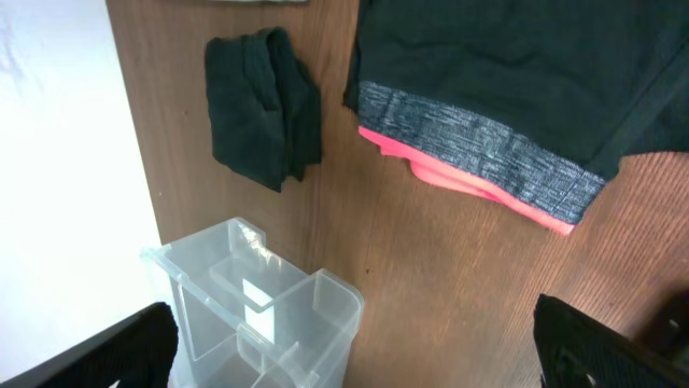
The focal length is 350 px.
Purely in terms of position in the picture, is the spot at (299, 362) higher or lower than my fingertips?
lower
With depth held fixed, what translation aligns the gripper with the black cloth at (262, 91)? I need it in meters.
0.081 m left / 0.019 m up
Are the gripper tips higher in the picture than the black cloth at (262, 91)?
no
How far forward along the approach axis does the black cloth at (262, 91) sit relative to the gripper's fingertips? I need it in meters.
0.285 m
